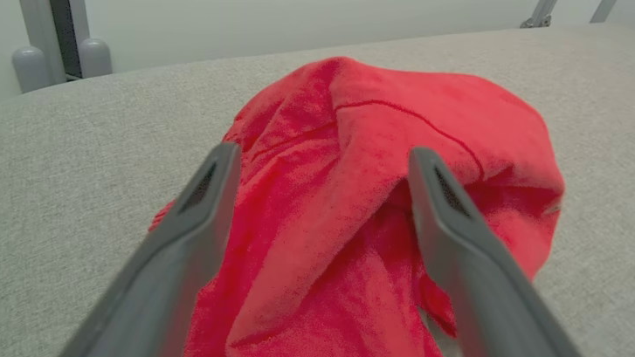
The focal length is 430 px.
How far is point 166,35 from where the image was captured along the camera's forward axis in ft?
2.083

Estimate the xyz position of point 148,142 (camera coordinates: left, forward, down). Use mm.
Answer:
(116, 292, -25)

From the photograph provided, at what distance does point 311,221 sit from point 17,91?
0.622 m

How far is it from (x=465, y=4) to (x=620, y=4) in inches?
13.73

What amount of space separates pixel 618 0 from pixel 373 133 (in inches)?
41.79

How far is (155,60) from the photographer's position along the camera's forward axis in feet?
2.144

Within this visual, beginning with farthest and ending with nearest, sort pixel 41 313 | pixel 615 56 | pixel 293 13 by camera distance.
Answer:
pixel 293 13 → pixel 615 56 → pixel 41 313

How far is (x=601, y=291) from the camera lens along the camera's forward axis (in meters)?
0.241

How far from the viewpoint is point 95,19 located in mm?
569

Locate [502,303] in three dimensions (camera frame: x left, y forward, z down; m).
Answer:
(-0.029, 0.068, 0.020)

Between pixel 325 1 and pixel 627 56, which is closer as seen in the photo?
pixel 627 56

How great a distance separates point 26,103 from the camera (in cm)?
33.4

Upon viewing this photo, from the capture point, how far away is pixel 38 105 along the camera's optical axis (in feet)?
1.086

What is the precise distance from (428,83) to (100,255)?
0.185 metres

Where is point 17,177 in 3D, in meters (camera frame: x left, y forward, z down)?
(0.187, 0.267, -0.001)

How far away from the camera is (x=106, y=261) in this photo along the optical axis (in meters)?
0.225

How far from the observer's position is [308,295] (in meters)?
0.139

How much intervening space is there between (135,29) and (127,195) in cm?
44.3

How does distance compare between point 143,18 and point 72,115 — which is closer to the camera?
point 72,115

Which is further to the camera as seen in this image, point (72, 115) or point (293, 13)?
point (293, 13)

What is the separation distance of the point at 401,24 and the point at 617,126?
0.550 metres

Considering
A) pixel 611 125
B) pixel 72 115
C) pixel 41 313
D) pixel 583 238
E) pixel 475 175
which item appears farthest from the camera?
pixel 611 125

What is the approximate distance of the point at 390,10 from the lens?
80.7 cm
